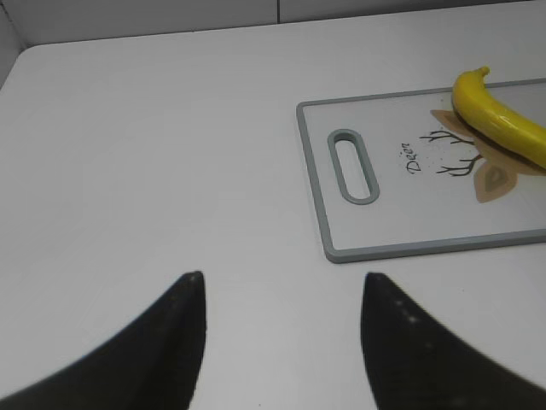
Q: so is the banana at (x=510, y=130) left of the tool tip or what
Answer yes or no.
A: No
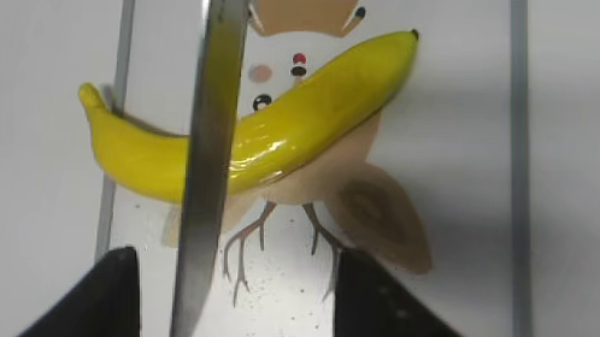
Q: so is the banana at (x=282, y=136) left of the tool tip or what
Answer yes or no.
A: No
